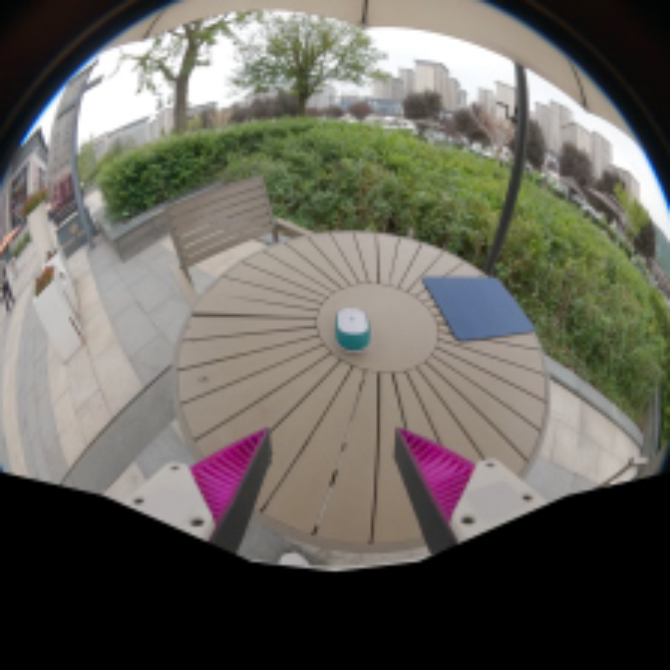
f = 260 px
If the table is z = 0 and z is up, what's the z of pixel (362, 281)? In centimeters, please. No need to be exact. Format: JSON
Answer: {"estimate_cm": 0}
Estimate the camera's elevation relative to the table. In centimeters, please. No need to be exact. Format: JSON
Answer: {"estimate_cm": 35}
